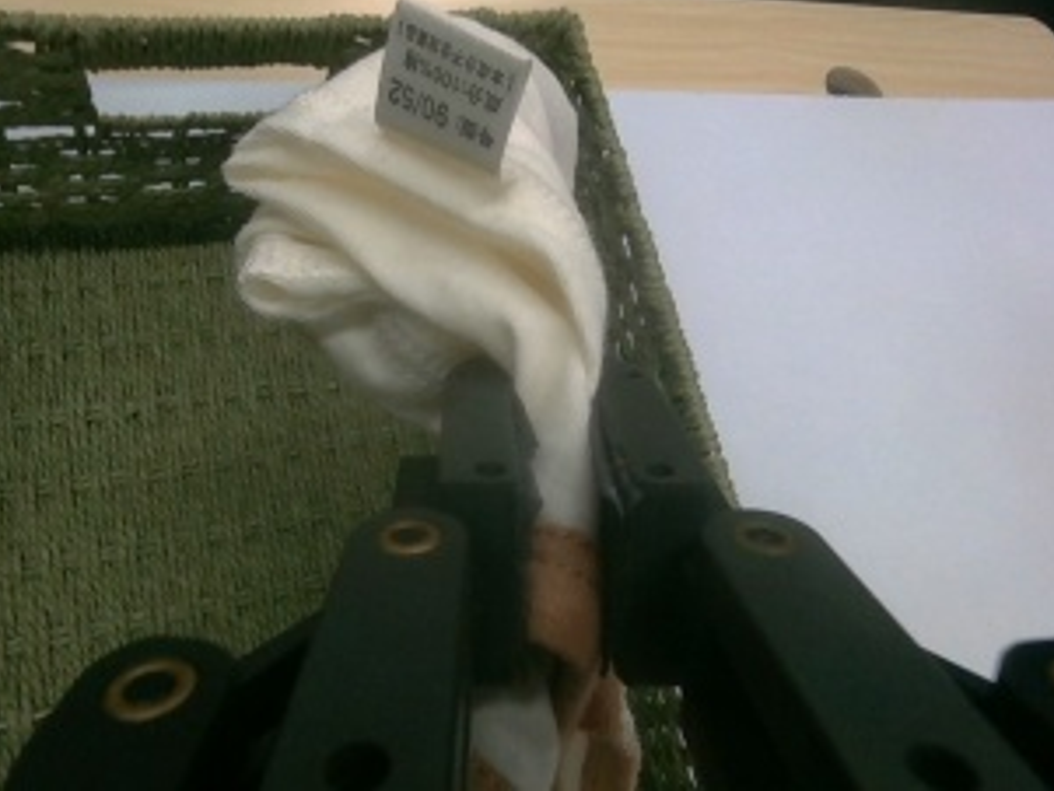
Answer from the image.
Across the image, toward the basket seen at (57, 467), which way does the cloth seen at (421, 257) need to go? Left or right?
=> left
Looking at the small white care label, would the basket seen at (57, 467) have to come closer to the camera or go farther from it to end up there?
=> closer
in this photo, which way does the small white care label have to slide to end up at the basket seen at (57, 467): right or left?
=> left
Would the robot find the small white care label too wide for its fingers, which open to 3.4 centimetres? Yes or no?
=> no
